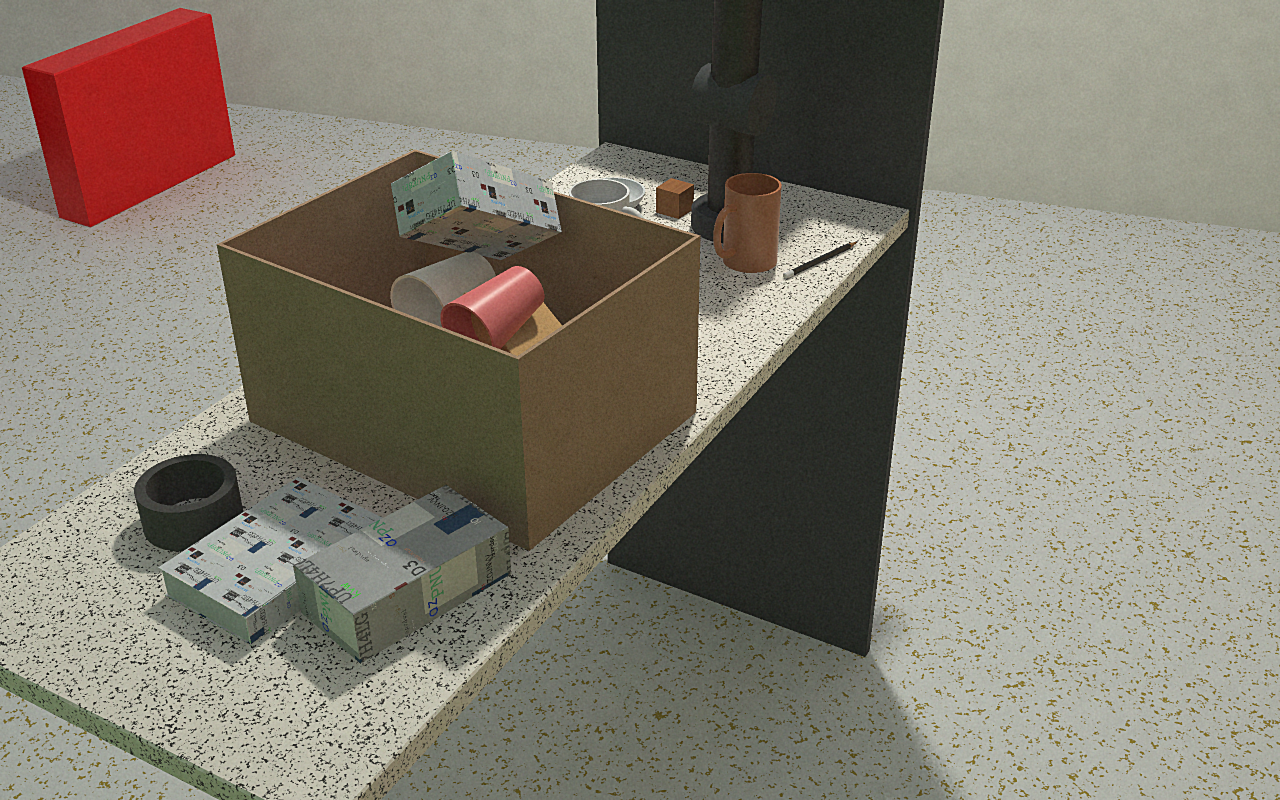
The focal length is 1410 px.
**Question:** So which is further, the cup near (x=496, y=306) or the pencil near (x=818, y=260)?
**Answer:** pencil

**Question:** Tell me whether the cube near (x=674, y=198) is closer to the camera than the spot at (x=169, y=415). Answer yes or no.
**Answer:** yes

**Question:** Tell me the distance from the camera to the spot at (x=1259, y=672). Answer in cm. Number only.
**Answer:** 246

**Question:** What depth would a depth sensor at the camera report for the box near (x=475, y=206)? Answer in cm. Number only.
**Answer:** 142

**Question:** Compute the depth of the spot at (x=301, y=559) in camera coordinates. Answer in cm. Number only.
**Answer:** 132

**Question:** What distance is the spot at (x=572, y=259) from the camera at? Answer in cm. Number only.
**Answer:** 159

